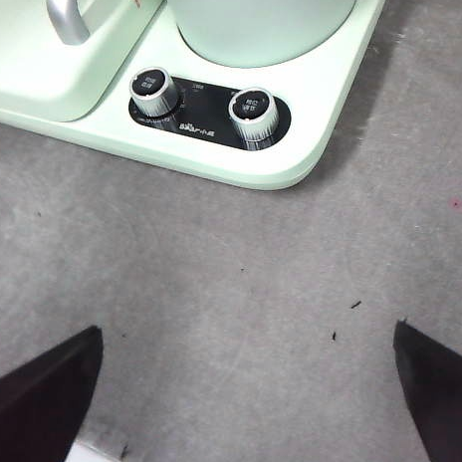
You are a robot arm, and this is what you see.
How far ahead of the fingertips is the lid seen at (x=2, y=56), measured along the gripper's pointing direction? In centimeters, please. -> ~29.5 centimetres
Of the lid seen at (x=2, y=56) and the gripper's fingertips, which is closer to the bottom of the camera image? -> The gripper's fingertips
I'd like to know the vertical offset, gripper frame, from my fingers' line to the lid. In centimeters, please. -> Up 7.3 centimetres
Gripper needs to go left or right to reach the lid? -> Left
